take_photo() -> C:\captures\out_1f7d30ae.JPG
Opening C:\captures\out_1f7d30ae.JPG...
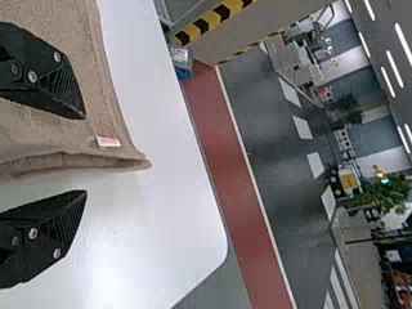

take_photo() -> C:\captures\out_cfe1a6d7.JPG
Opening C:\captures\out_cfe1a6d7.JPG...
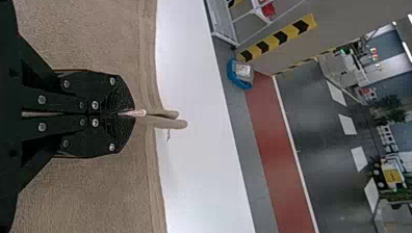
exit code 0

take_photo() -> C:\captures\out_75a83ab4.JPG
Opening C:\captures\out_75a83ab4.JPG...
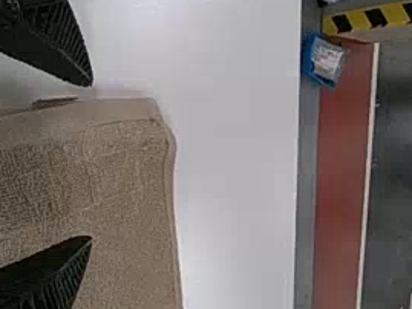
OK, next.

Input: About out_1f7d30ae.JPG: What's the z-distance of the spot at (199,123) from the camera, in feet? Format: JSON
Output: {"value_ft": 7.8}
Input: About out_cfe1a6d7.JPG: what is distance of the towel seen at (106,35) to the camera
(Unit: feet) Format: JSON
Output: {"value_ft": 0.9}
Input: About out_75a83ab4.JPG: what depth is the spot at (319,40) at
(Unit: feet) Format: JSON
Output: {"value_ft": 5.9}
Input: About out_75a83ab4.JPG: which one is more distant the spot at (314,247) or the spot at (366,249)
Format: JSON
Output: {"value": "spot at (366,249)"}
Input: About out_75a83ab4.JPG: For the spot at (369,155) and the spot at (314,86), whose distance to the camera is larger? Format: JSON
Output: {"value": "spot at (369,155)"}
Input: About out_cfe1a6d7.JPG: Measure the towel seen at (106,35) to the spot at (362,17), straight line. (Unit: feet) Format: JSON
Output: {"value_ft": 7.7}
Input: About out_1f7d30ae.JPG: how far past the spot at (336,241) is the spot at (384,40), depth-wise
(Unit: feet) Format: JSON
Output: {"value_ft": 9.0}
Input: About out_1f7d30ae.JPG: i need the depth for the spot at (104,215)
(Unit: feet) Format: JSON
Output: {"value_ft": 0.9}
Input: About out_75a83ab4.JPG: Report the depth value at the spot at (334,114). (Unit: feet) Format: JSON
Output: {"value_ft": 7.2}
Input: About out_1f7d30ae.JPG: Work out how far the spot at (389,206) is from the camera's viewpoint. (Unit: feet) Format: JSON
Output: {"value_ft": 25.3}
